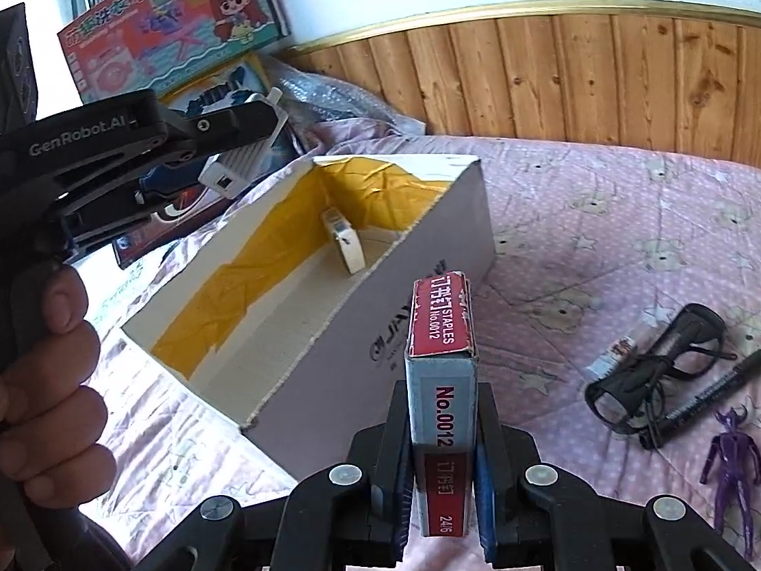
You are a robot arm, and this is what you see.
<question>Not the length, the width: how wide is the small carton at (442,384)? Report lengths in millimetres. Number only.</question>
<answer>14</answer>
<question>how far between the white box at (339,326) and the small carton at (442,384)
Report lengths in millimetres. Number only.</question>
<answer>173</answer>
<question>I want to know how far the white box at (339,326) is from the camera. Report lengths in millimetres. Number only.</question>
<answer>248</answer>
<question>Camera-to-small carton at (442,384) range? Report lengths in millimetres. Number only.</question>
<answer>86</answer>
